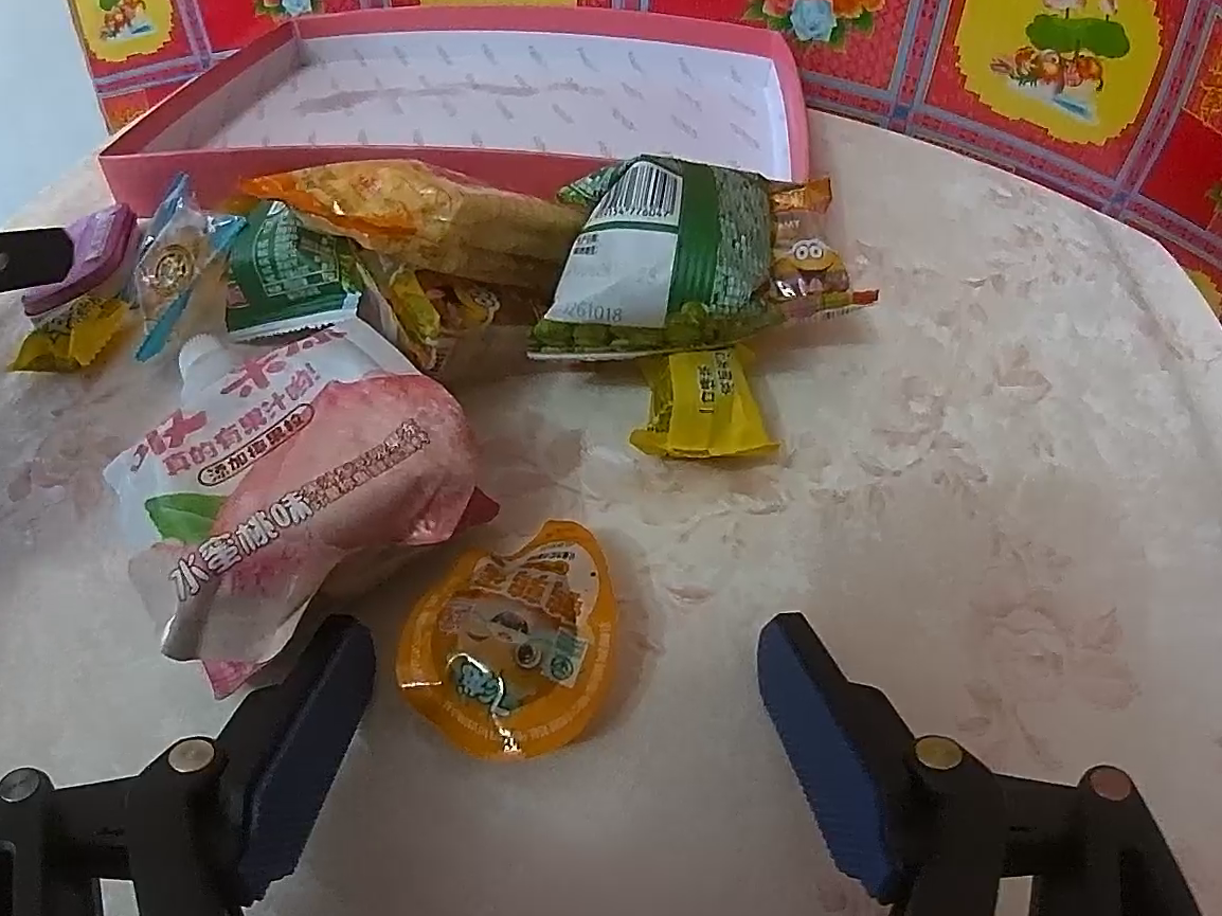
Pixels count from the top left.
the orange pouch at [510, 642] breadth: 3.9 centimeters.
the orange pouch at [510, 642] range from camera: 10.4 centimeters.
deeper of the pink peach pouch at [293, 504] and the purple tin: The purple tin.
